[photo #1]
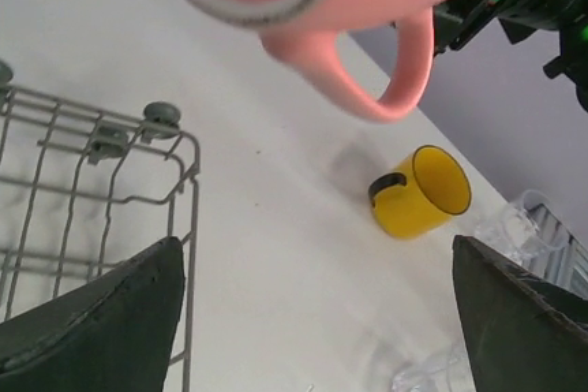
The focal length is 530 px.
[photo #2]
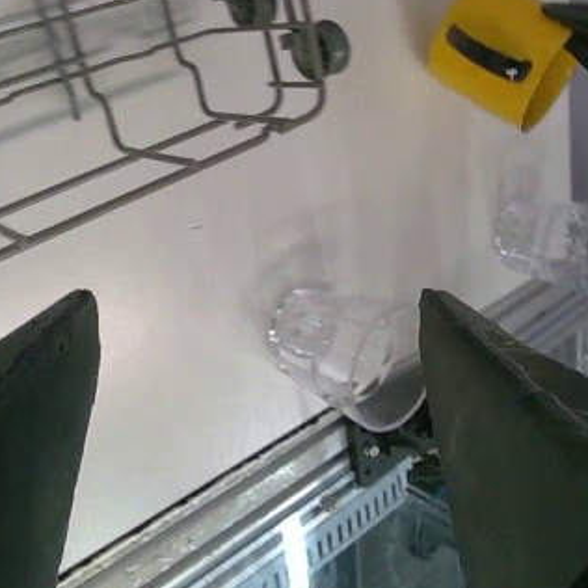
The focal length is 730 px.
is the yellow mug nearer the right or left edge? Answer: Right.
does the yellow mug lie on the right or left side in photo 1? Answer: Right.
